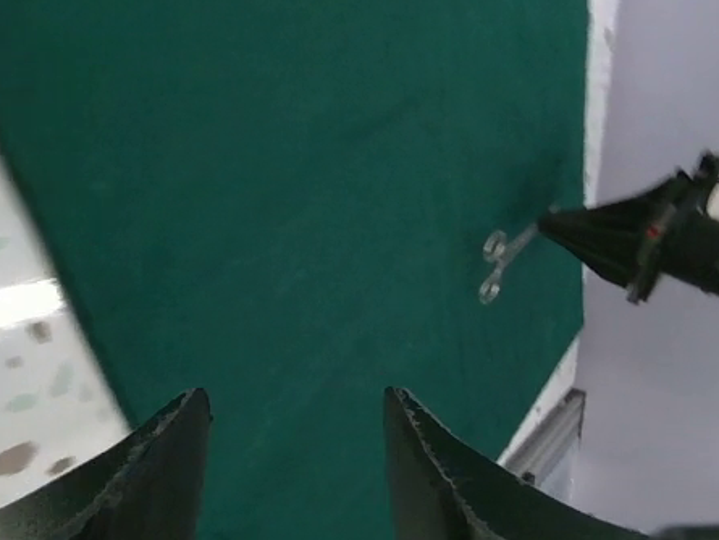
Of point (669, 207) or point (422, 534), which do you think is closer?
point (422, 534)

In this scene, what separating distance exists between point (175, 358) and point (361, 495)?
0.219m

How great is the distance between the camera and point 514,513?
0.252 ft

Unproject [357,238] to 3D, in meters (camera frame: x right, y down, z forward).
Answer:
(-0.001, -0.019, 0.384)

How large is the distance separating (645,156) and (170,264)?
0.676 metres

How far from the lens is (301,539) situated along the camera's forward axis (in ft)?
1.282

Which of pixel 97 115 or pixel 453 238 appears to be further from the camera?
pixel 453 238

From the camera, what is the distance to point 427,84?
1.368 ft

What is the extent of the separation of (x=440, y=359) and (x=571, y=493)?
58.5 cm

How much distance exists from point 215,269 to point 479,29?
283 millimetres

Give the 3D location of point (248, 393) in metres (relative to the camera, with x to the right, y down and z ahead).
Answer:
(-0.059, 0.065, 0.327)

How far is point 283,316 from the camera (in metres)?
0.340

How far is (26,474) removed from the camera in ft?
0.771

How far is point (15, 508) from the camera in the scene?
0.260 ft

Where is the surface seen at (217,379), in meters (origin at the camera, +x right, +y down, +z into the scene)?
(-0.070, 0.054, 0.307)

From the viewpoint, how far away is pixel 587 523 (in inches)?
2.84

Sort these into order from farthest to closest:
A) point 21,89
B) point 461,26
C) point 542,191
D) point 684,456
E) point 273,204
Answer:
point 684,456
point 542,191
point 461,26
point 273,204
point 21,89

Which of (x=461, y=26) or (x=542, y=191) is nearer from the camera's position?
(x=461, y=26)

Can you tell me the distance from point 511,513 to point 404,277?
14.33 inches

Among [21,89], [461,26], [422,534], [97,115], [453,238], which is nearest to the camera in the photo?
[422,534]

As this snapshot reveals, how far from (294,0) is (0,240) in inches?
6.97

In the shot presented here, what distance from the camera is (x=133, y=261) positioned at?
0.255m

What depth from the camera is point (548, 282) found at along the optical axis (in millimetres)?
685
